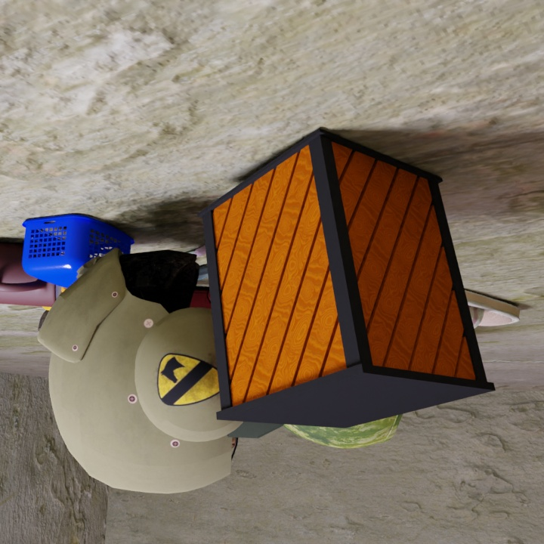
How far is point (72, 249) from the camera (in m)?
0.725
